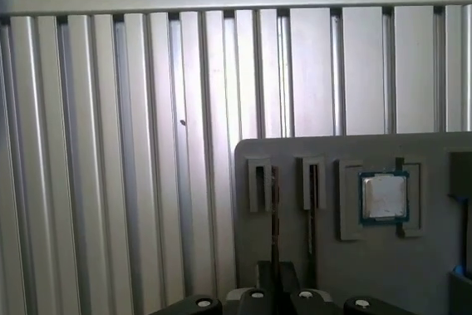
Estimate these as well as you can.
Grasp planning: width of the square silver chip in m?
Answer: 0.032 m
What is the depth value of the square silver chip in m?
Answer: 0.231 m
